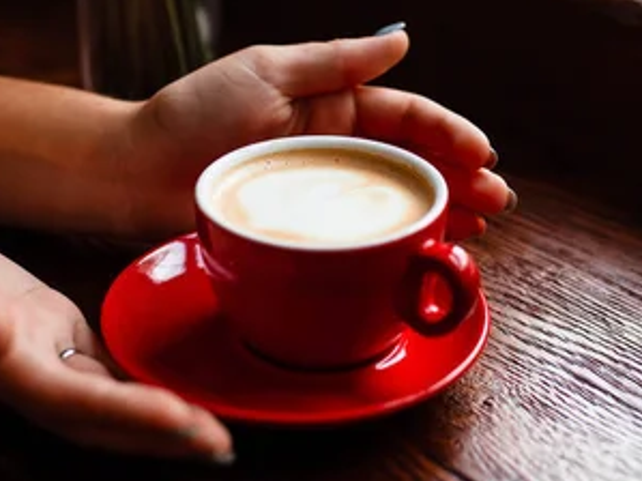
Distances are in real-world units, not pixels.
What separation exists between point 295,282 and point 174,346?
0.25ft

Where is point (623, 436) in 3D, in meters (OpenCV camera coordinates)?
(0.13, 0.08, 0.52)

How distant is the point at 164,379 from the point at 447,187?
0.16 meters

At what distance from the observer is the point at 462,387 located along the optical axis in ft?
1.82

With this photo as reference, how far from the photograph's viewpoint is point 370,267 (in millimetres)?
497

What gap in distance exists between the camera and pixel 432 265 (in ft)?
1.65

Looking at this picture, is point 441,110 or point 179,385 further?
point 441,110

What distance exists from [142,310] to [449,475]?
162mm

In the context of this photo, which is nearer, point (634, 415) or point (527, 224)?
point (634, 415)

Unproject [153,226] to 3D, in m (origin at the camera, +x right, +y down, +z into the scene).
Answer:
(-0.09, -0.01, 0.65)

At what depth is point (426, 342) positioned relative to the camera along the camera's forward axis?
0.55 meters

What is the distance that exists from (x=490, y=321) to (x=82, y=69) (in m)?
0.40

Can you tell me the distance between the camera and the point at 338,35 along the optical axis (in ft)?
2.98

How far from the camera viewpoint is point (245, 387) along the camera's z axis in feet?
1.70

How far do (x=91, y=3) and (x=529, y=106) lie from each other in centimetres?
30

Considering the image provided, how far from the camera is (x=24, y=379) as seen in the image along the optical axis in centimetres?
48

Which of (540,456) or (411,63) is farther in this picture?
(411,63)

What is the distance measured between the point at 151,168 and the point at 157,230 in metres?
0.03

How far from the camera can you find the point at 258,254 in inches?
19.7

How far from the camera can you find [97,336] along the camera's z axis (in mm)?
572

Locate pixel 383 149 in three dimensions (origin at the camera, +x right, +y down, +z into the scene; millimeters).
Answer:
(29, -43, 578)

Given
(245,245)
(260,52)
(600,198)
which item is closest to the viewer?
(245,245)

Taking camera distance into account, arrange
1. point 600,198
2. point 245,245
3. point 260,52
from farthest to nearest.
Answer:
point 600,198, point 260,52, point 245,245
